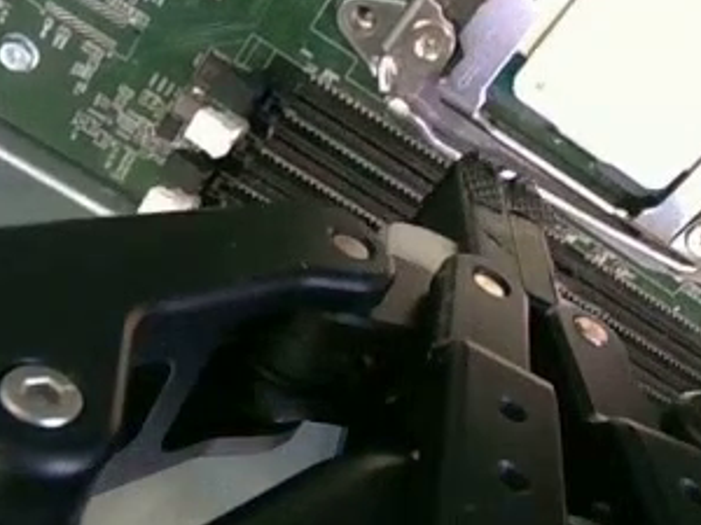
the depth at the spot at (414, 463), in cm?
8.7
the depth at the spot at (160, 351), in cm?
9.0
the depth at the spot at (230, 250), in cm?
10.0
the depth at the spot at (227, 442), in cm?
10.6
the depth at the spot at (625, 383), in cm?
11.3
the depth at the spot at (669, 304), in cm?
20.0
